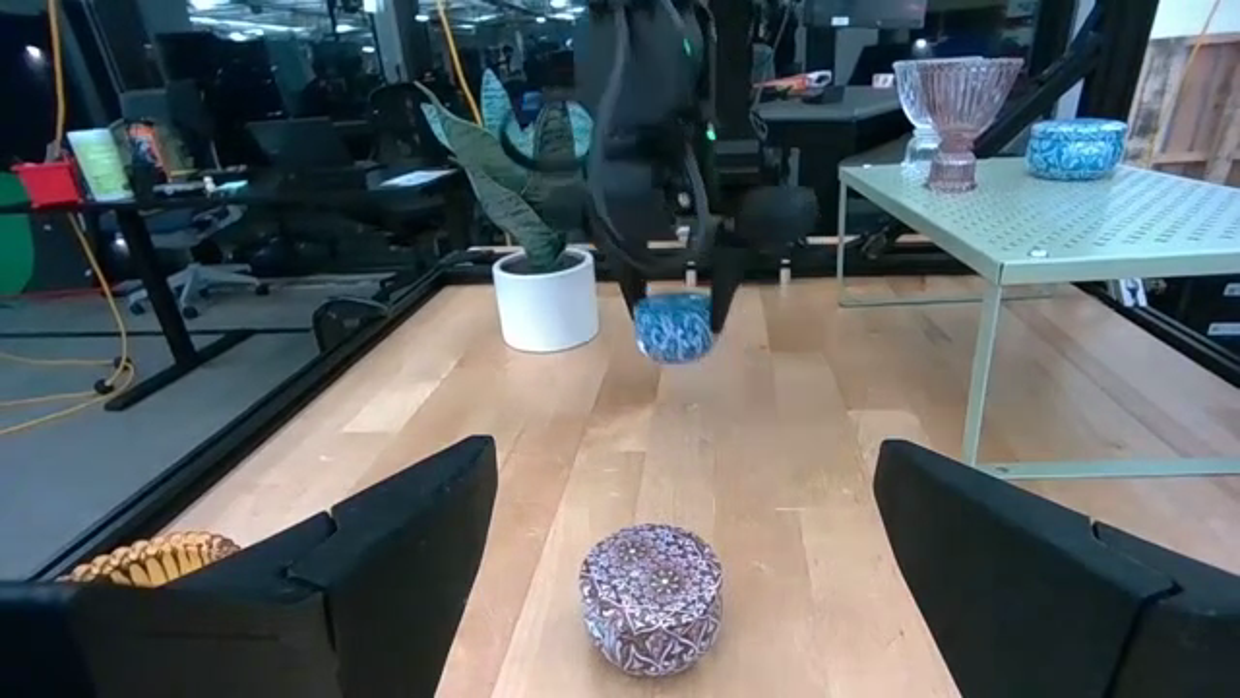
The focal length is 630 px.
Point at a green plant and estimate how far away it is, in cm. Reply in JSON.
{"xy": [527, 200], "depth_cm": 53.2}
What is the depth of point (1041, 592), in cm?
6.9
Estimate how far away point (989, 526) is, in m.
0.08
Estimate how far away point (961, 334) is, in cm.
57.0
